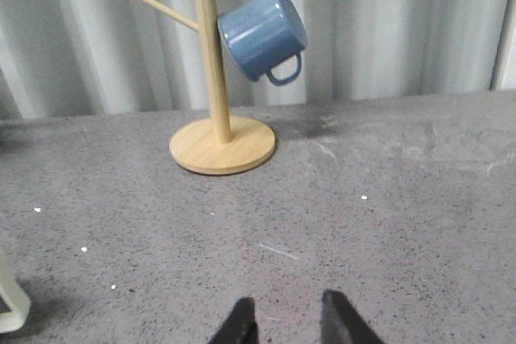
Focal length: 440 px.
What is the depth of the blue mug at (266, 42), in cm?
46.9
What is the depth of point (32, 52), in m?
0.619
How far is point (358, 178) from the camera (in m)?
0.481
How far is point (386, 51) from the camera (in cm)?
64.1
